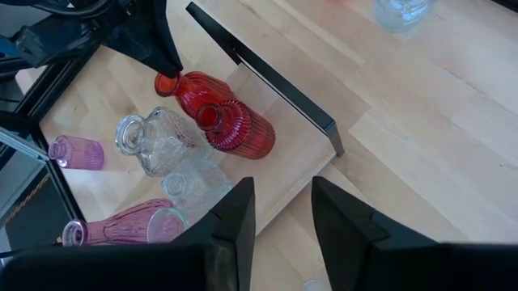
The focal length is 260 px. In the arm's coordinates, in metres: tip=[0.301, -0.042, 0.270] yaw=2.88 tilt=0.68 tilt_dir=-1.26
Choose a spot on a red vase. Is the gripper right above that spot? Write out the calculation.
Red vase: pixel (239, 133)
Where the gripper would land: (347, 195)
Offset right in the picture ≈ -0.090 m
Offset up in the picture ≈ 0.062 m
Picture right, in the arm's axes = (cos(yaw), sin(yaw)) = (cos(2.88), sin(2.88)) = (-0.966, 0.259)
Picture up, in the arm's axes = (-sin(yaw), cos(yaw)) = (-0.259, -0.966)
Move = offset right × picture right + offset up × picture up = -0.090 × (-0.966, 0.259) + 0.062 × (-0.259, -0.966) = (0.071, -0.083) m
New position = tip + move = (0.301, -0.042) + (0.071, -0.083) = (0.372, -0.125) m
Distance to move = √(0.071² + (-0.083)²) = 0.109 m
Lined up (within 0.02 m)? 0.109 ≥ 0.02, so no
